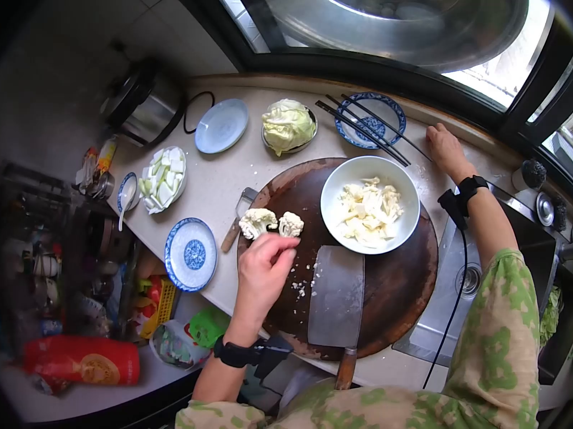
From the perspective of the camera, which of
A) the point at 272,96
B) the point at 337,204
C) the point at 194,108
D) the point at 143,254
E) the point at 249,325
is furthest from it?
the point at 143,254

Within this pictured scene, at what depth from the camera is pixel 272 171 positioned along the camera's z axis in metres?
0.502

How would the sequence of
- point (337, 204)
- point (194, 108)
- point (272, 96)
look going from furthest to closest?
1. point (194, 108)
2. point (272, 96)
3. point (337, 204)

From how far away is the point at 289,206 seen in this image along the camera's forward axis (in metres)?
0.416

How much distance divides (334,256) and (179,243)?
0.409 m

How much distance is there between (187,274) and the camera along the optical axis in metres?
0.516

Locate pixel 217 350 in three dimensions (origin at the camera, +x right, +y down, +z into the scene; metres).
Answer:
(-0.094, 0.181, 0.242)

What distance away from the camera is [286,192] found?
1.400 ft

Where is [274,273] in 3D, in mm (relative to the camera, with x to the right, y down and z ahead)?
(-16, 74, 270)

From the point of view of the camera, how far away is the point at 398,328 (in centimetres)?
31.0

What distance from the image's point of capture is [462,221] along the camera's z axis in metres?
0.291

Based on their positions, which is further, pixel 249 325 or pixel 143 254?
pixel 143 254

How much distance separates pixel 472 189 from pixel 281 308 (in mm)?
398

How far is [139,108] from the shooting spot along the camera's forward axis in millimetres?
570

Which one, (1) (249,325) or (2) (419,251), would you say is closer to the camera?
(1) (249,325)

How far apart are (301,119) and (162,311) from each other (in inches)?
62.09

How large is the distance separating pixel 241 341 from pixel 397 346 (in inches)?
12.31

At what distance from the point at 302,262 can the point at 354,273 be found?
0.313 ft

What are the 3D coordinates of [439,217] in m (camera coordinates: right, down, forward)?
(0.308, 0.003, 0.368)

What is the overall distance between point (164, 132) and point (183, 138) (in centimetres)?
9.4

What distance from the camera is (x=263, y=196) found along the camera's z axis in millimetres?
441

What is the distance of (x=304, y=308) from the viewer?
375mm
